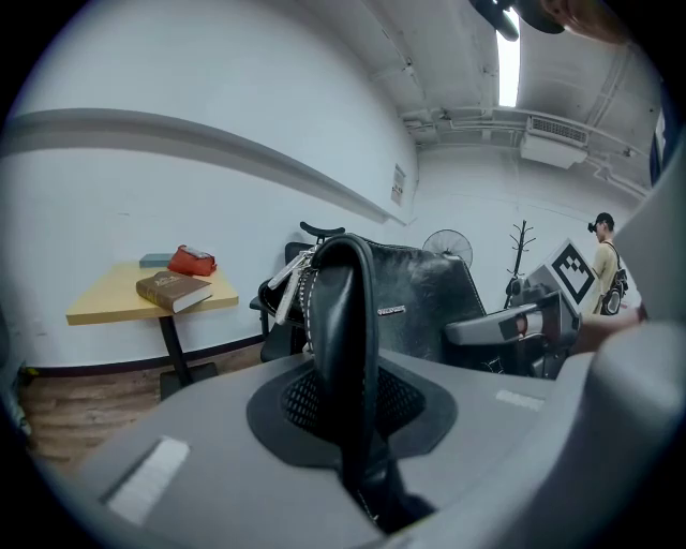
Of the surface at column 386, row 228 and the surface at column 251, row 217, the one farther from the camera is the surface at column 386, row 228.
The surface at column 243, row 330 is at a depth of 1.13 m.
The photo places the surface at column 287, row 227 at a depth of 1.24 m.
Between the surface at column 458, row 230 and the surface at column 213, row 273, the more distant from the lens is the surface at column 458, row 230.
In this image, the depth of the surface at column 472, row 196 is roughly 2.08 m.
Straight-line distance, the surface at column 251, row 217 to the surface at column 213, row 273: 0.53 m.
